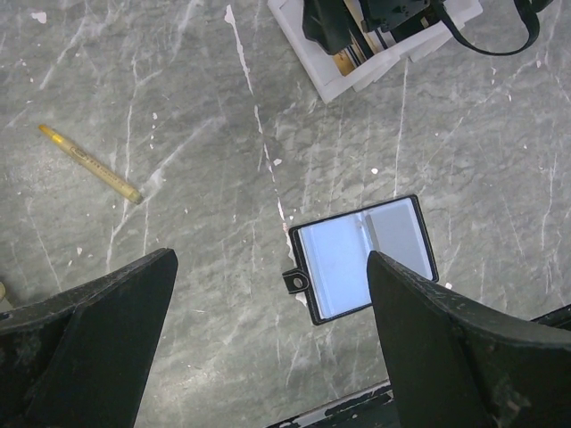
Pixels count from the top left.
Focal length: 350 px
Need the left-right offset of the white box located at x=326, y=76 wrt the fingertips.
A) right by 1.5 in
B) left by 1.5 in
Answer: A
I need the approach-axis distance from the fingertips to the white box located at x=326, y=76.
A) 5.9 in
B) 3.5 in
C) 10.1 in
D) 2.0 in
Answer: C
